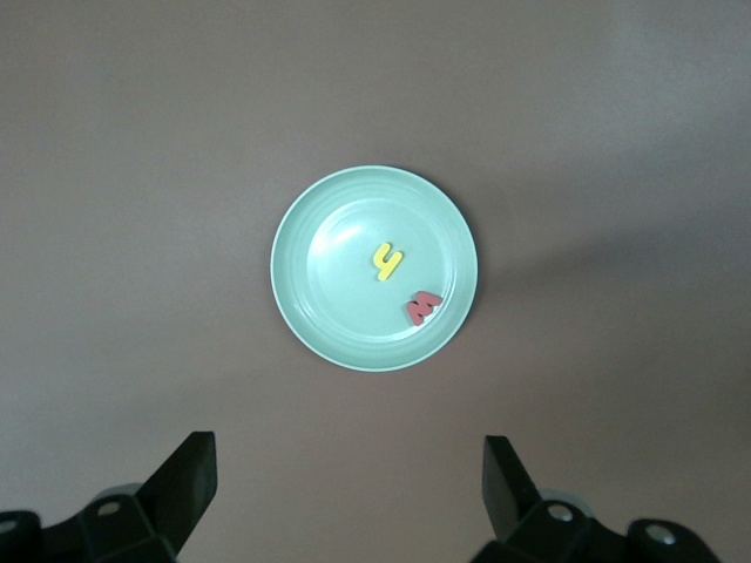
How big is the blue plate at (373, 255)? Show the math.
Actual size: about 20.0 cm
Edge pixels: (374, 165), (374, 371)
Size in pixels = 371 - 165 = 206 px
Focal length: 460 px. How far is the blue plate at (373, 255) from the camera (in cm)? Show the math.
Depth = focal length * actual size / size in pixels = 460 * 20.0 / 206 = 44.7 cm
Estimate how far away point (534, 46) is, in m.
0.413
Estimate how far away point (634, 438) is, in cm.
46.9
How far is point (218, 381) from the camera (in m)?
0.497
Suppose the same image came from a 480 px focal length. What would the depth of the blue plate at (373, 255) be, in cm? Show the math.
Depth = focal length * actual size / size in pixels = 480 * 20.0 / 206 = 46.6 cm
